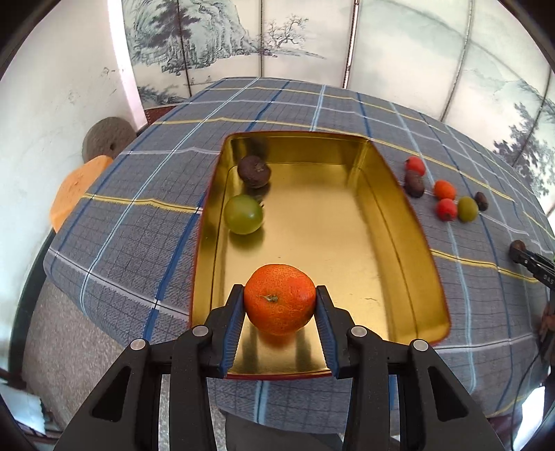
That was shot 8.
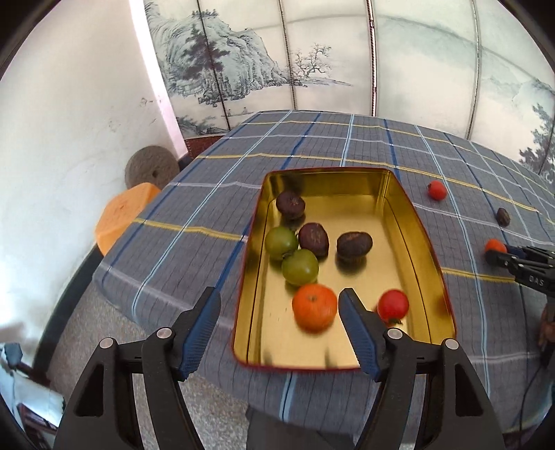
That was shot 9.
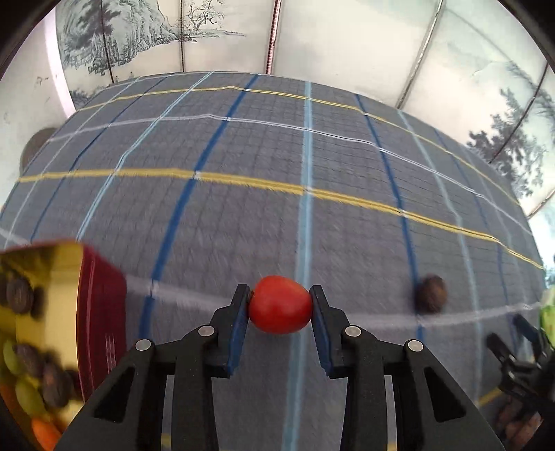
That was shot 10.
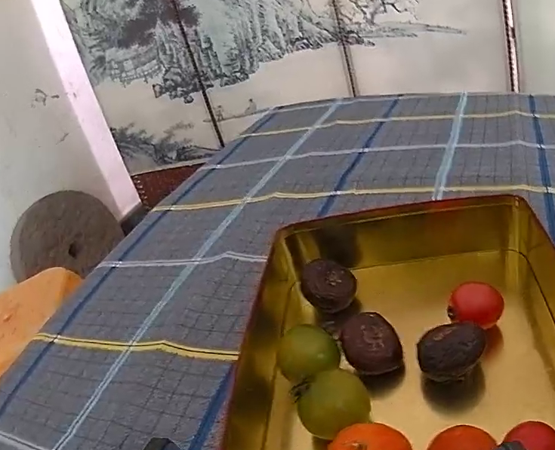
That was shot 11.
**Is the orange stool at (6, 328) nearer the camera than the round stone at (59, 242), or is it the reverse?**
the orange stool

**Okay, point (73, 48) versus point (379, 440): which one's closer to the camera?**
point (379, 440)

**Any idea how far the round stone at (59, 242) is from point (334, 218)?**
147.4 centimetres

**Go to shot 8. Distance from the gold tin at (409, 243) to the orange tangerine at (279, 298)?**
13.3 centimetres

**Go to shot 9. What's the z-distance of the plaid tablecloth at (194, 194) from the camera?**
36.3 centimetres

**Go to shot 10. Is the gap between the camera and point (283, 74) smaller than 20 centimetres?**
no

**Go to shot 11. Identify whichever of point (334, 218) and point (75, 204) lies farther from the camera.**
point (75, 204)

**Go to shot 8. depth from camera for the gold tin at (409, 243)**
16.8 centimetres

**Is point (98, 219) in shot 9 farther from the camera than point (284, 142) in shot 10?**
yes

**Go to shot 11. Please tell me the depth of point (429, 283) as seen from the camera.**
30.7 centimetres

